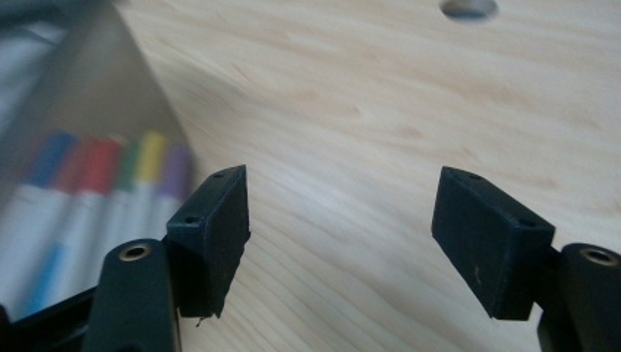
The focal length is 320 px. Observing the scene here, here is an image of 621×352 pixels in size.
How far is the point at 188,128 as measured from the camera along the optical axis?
10.53 inches

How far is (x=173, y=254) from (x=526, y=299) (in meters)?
0.083

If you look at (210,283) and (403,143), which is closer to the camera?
(210,283)

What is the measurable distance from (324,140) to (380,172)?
0.162 ft

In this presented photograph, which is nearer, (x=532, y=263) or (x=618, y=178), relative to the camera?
(x=532, y=263)

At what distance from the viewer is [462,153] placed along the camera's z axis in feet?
0.699

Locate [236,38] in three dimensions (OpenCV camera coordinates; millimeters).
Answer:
(-77, -143, 331)

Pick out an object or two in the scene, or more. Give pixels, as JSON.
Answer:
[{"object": "container", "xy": [110, 94]}]

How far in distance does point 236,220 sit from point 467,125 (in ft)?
0.633

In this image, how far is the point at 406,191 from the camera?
0.204m

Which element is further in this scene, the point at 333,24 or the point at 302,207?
the point at 333,24

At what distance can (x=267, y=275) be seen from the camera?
0.622 feet

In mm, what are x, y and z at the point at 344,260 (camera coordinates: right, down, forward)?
(21, 50, 187)

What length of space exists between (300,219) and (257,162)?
0.059 meters

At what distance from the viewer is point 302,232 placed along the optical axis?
0.201m

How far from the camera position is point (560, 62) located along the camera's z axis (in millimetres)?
243

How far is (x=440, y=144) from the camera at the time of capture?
8.63 inches

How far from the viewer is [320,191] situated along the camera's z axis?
215mm
